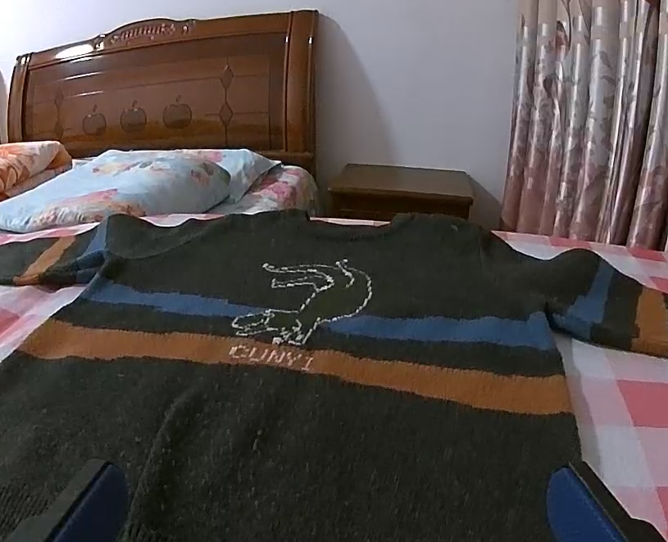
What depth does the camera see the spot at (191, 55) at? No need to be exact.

~1.77 m

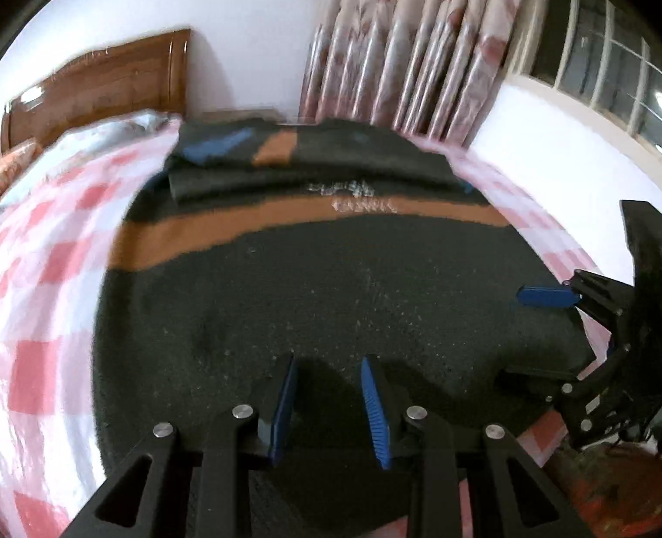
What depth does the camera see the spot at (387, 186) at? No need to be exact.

~0.28 m

